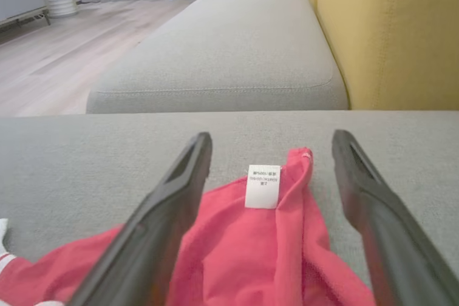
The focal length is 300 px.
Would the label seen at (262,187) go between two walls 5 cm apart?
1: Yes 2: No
1
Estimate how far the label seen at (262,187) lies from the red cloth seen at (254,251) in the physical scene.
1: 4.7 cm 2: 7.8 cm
1
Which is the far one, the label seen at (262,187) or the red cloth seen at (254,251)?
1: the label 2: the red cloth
1
